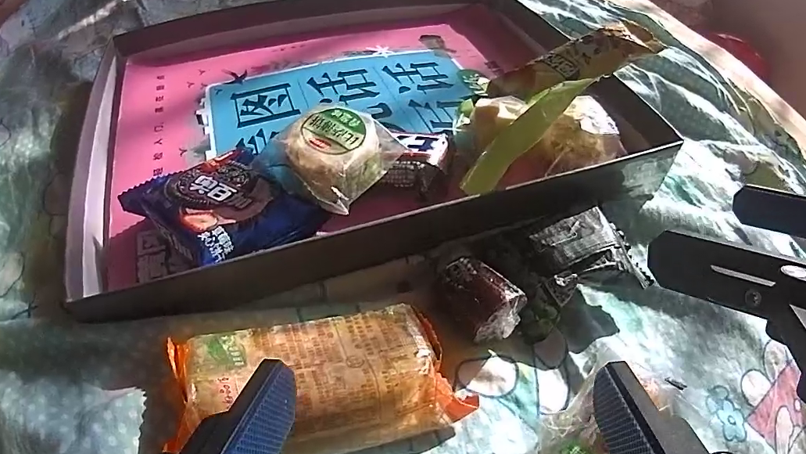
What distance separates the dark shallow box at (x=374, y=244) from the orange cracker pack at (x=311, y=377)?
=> about 5.9 cm
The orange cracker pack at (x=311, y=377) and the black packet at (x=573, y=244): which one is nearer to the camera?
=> the orange cracker pack
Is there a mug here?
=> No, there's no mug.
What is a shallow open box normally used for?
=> It is used for holding and organizing small items.
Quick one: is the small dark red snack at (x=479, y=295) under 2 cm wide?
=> no
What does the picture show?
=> Several wrapped snacks lie in and around a shallow box on a patterned cloth, with black gripper parts at the edges of the view.
